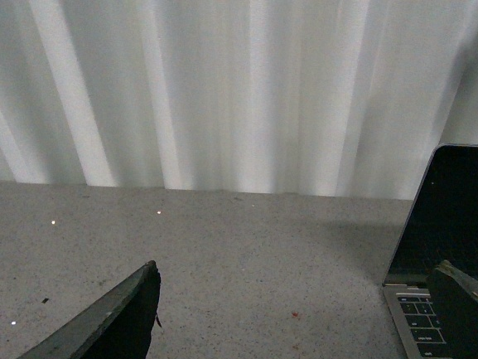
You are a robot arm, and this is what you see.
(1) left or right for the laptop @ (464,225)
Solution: In this image, the laptop @ (464,225) sits on the gripper's right.
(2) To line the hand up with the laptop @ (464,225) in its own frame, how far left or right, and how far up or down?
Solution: To line the gripper up with the laptop @ (464,225) in its own frame, it should move 21.4 cm to the right and 13.4 cm down.
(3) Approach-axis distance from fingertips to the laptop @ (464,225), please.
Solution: In the gripper's forward direction, the gap from the tips to the laptop @ (464,225) measures 22.8 cm.
